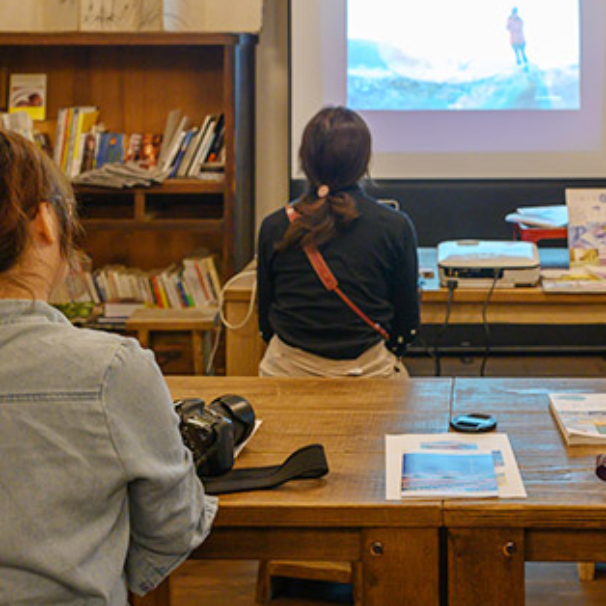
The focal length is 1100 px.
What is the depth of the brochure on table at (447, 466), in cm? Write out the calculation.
Edges: (385, 467), (518, 466)
Actual size ≈ 20.4 cm
Size in the image = √((518 - 385)² + (467 - 466)²) = 133 px
Distance = focal length × actual size / size in the image = 1100 × 20.4 / 133 = 168.7 cm
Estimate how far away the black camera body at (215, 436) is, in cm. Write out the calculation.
Edges: (216, 397), (215, 478)
Actual size ≈ 12.1 cm
Size in the image = √((216 - 215)² + (478 - 397)²) = 81 px
Distance = focal length × actual size / size in the image = 1100 × 12.1 / 81 = 164.3 cm
